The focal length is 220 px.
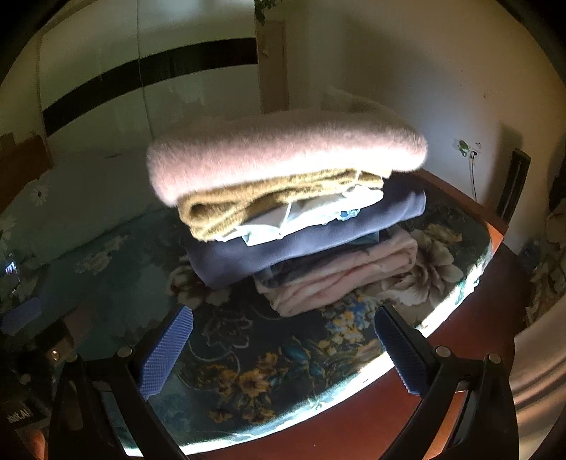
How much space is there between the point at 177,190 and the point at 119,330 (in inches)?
13.76

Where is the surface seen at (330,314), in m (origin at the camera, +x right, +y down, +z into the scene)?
(0.078, 0.120, 0.337)

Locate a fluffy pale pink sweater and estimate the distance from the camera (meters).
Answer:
[283,155], 0.194 meters

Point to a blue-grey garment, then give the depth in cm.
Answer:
(318, 236), 30.0 cm

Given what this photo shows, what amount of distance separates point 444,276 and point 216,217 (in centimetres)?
44.1

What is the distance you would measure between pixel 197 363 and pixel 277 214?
25.7 cm

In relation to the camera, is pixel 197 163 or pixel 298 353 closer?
pixel 197 163

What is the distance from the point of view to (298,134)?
0.627 feet

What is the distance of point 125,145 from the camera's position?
1.291 metres

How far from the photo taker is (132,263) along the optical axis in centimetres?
46.5

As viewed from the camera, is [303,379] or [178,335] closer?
[178,335]

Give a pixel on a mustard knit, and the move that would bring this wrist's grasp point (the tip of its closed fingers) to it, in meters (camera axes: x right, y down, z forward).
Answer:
[247,205], offset (-0.042, -0.079, 0.119)

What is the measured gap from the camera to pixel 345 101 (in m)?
0.296

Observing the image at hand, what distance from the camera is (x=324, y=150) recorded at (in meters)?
0.199

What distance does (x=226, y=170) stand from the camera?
0.191 metres

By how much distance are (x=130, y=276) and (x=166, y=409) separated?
0.335 metres

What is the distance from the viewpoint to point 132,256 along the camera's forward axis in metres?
0.486

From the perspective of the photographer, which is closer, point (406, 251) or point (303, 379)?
point (303, 379)

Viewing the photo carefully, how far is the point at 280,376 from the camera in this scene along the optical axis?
0.268 meters

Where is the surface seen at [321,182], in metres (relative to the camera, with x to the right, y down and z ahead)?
(0.045, -0.069, 0.246)
